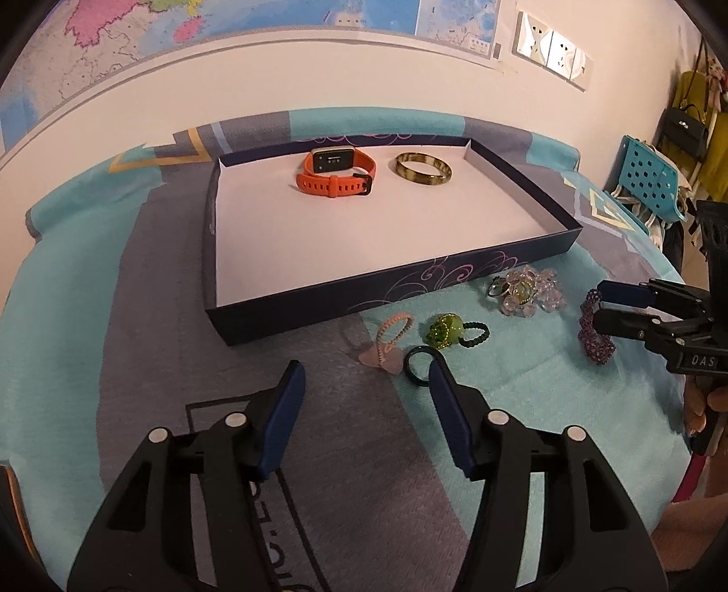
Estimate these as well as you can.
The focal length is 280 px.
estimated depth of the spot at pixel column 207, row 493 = 4.4cm
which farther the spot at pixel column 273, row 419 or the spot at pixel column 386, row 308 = the spot at pixel column 386, row 308
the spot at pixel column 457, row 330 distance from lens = 14.1cm
